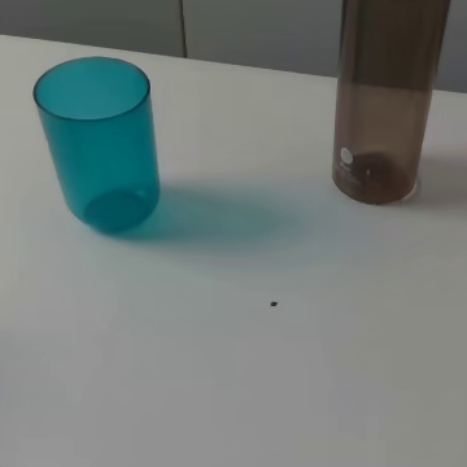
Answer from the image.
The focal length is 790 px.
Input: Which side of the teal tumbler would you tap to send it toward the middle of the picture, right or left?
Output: left
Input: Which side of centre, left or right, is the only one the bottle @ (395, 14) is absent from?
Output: left
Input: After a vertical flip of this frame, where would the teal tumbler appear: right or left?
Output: left
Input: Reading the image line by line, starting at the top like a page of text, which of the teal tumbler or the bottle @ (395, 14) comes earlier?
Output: the bottle
